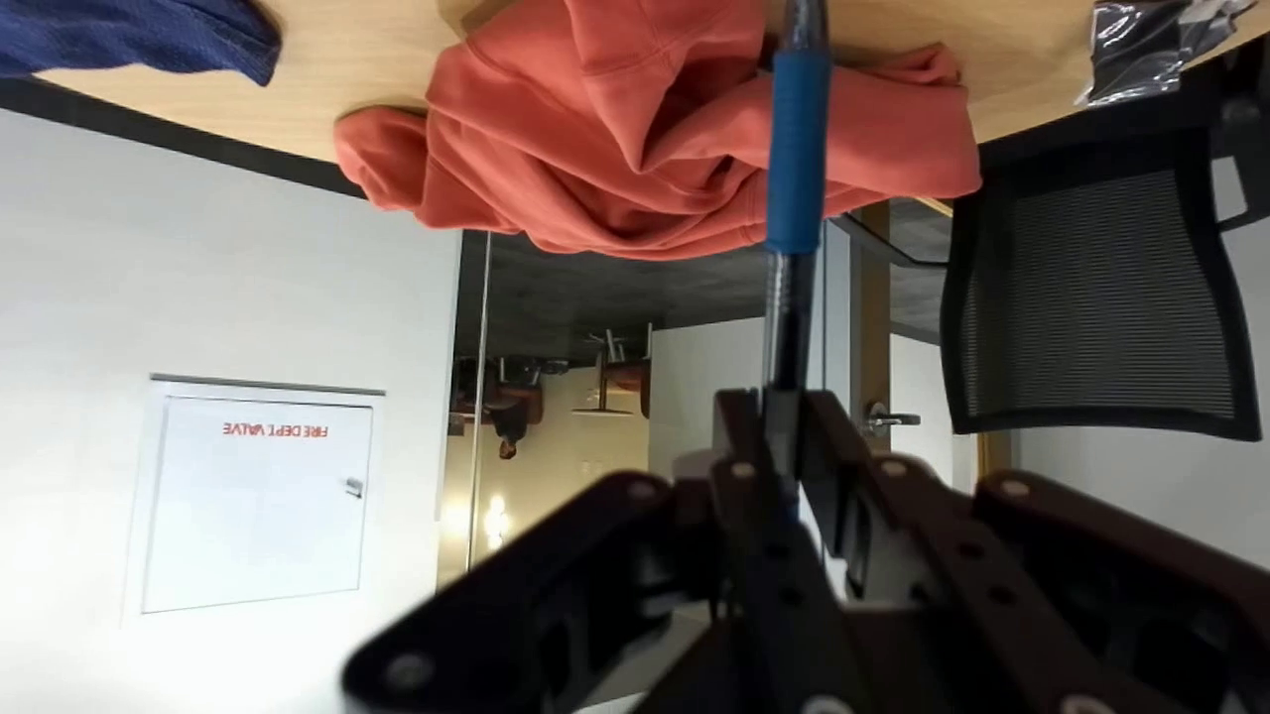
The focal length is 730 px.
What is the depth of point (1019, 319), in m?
1.366
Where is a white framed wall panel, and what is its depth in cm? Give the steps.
Location: (259, 515)
Endpoints: (243, 603), (265, 383)
Size in pixels = √((265 − 243)² + (603 − 383)²) = 221 px
Actual size ≈ 82.6 cm
Distance = focal length × actual size / size in pixels = 730 × 82.6 / 221 = 272.8 cm
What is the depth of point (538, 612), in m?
0.094
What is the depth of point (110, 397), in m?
2.485
